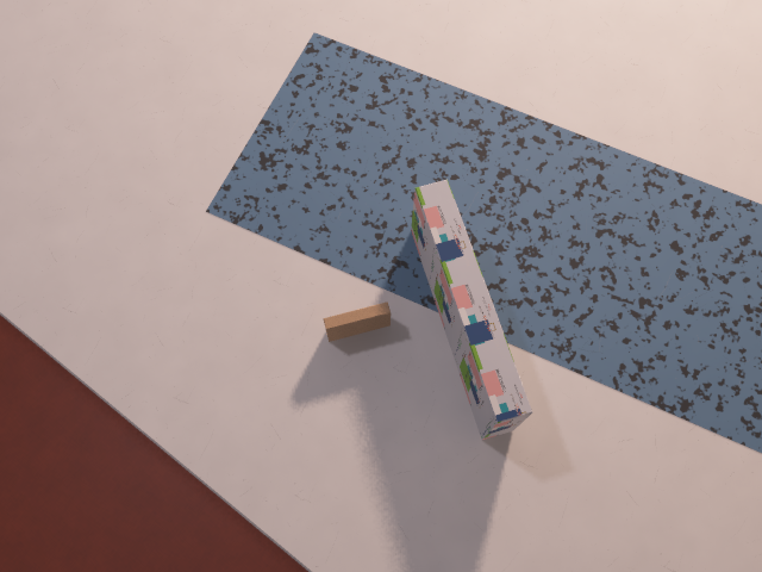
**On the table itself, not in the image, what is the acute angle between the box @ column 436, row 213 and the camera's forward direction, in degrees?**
17

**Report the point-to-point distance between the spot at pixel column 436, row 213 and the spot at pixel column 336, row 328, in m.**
0.144

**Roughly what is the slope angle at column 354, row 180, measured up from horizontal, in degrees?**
0

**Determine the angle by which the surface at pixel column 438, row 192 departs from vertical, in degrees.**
90

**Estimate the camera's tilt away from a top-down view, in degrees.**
20

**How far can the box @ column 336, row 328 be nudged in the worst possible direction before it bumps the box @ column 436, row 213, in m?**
0.051

